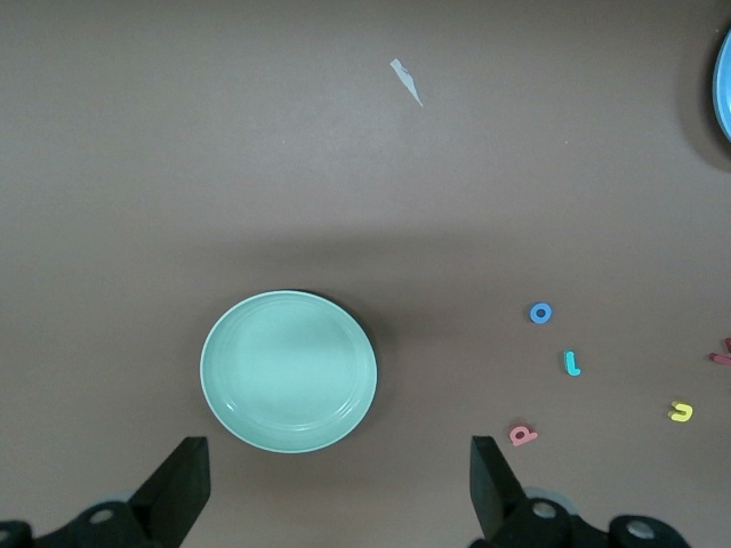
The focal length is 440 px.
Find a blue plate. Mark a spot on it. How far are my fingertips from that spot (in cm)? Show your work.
Where the fingertips would meet: at (341, 446), depth: about 16.4 cm
Blue plate: at (288, 360), depth: about 51.3 cm
Forward = object depth - fingertip depth = 51.3 - 16.4 = 34.9 cm
Right of the fingertips: about -8.3 cm
Down from the fingertips: about 3.2 cm
Straight-line distance = sqrt(forward^2 + right^2 + down^2) = sqrt(34.9^2 + (-8.3)^2 + 3.2^2) = 36.0 cm
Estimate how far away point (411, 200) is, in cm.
48.7
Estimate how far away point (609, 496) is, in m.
0.575
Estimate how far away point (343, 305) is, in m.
0.510
